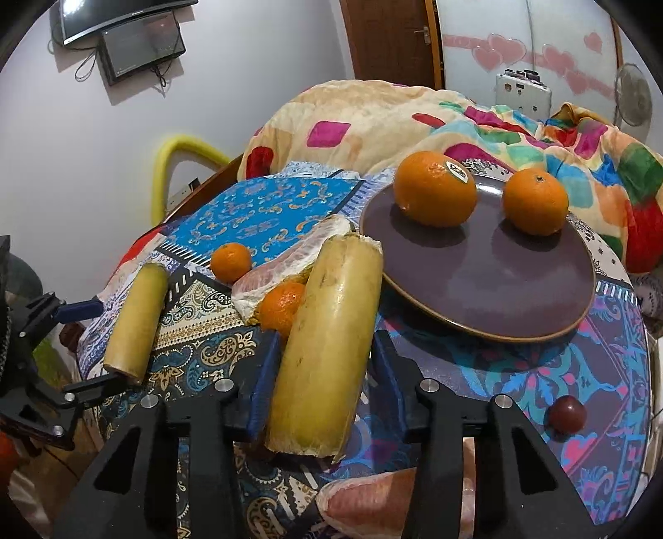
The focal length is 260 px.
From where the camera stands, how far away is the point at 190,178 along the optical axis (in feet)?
3.74

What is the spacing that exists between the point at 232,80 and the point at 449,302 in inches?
63.44

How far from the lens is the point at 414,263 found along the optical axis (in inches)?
6.44

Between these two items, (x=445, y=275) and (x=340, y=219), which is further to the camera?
(x=340, y=219)

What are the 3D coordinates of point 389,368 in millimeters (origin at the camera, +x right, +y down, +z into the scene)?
(24, 34, 87)

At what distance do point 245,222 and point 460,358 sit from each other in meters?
0.23

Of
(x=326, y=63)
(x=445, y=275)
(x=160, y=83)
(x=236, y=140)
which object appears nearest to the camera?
(x=445, y=275)

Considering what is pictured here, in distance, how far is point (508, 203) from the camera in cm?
16.6

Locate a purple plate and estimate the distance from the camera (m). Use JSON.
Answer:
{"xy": [497, 299], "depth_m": 0.133}

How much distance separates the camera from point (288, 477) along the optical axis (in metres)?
0.09

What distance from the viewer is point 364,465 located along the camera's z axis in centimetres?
9.2

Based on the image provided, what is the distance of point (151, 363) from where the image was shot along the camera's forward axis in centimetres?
15.1

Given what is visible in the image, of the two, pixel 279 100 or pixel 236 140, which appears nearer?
pixel 236 140

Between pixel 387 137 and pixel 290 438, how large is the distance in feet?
1.62

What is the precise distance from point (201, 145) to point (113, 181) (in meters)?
0.50

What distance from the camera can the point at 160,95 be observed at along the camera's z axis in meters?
0.79

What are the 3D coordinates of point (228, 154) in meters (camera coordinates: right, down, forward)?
(-0.548, -0.692, 1.286)

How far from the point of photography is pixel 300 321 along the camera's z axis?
0.11 m
